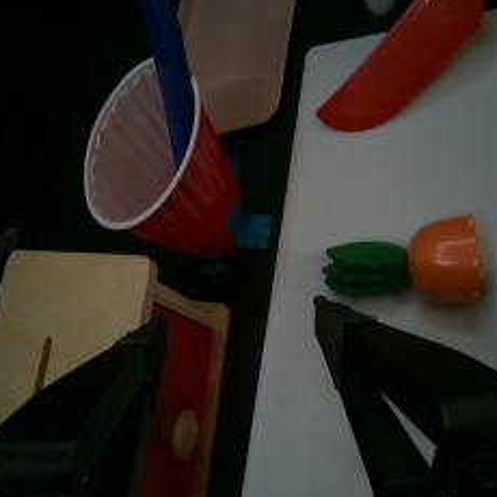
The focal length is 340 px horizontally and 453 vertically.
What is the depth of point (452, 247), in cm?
18.0
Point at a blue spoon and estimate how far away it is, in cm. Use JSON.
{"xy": [158, 14], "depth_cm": 18.4}
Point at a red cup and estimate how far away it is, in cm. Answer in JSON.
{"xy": [132, 182], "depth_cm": 26.1}
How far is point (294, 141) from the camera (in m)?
0.276
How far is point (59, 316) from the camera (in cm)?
21.3
